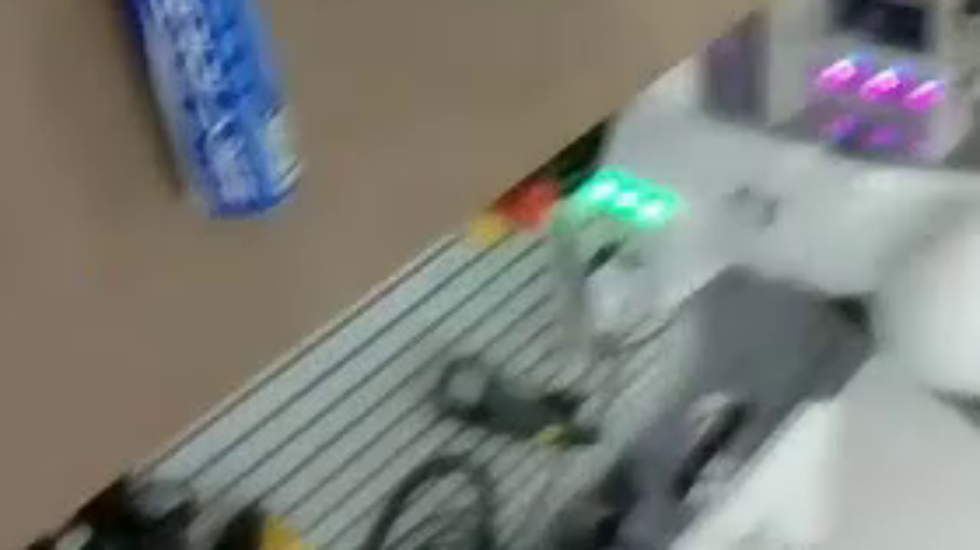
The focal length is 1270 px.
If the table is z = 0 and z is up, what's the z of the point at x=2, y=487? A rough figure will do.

Its height is 0 cm.

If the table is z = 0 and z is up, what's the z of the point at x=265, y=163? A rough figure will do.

Its height is 5 cm.

